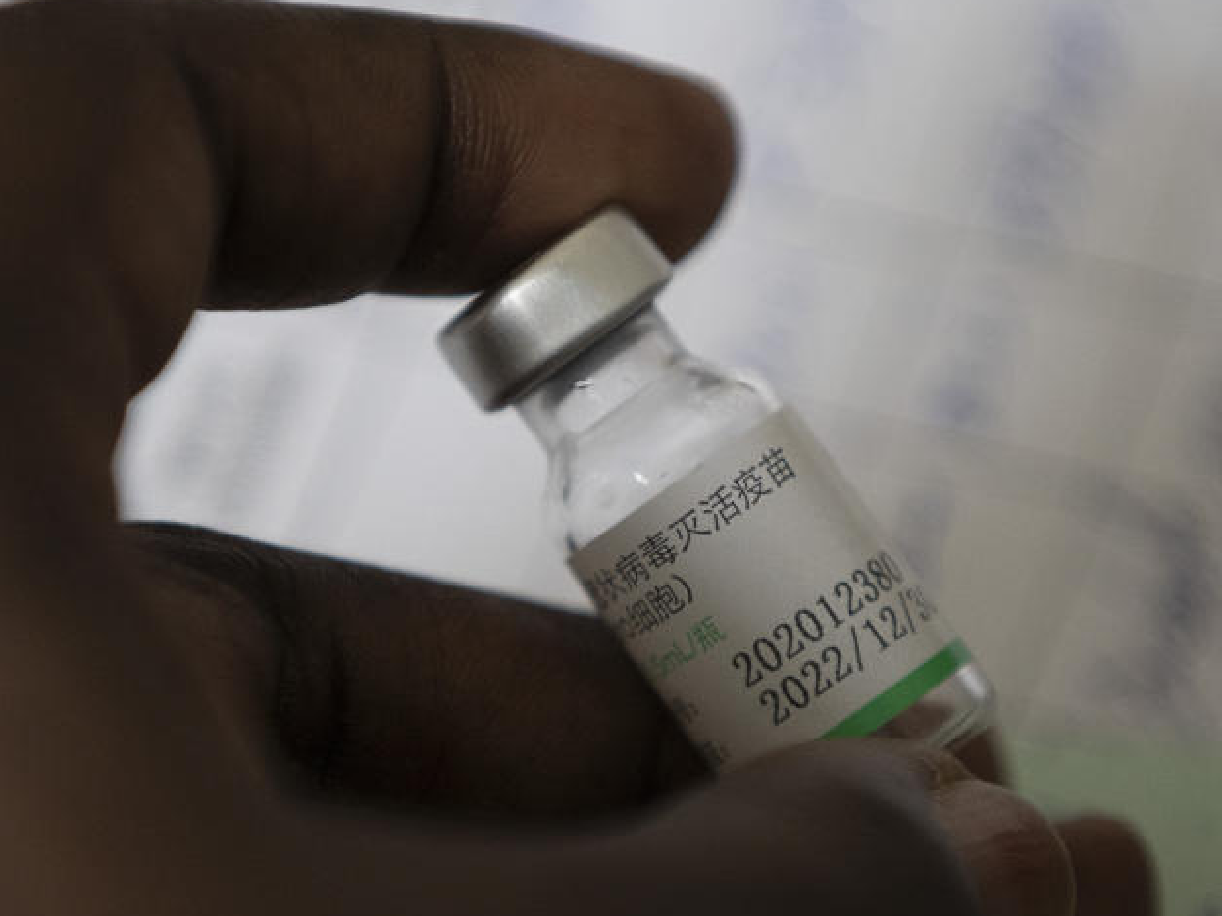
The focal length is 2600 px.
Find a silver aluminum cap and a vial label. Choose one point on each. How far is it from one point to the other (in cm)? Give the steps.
Silver aluminum cap: pixel (554, 308), depth: about 14.7 cm
Vial label: pixel (769, 601), depth: about 14.4 cm
Offset in the image plane: about 2.0 cm
Depth offset = 14.7 - 14.4 = 0.3 cm
Straight-line distance = sqrt(offset in the image plane^2 + depth offset^2) = sqrt(2.0^2 + 0.3^2) = 2.0 cm
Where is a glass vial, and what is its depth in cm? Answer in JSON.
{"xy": [709, 514], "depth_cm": 14.3}
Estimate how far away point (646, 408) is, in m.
0.150
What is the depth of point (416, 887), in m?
0.106
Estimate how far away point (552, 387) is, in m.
0.151
